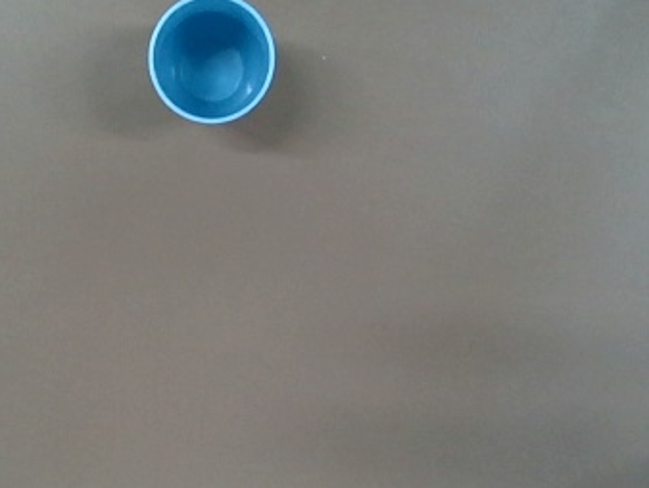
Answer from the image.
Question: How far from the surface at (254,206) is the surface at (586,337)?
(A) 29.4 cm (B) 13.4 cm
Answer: (A)

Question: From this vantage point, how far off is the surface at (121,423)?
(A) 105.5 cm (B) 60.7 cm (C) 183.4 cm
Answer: (B)

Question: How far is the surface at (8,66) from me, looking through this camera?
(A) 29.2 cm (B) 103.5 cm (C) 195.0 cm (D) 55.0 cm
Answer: (D)

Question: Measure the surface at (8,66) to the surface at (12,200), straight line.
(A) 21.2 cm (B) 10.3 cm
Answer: (B)

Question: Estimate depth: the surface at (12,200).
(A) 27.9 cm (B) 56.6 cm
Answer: (B)

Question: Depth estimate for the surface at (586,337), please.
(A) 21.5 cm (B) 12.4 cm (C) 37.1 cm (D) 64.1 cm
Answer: (D)

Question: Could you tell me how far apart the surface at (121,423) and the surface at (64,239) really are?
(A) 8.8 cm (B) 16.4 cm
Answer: (B)

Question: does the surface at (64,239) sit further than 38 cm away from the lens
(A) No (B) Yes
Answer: (B)

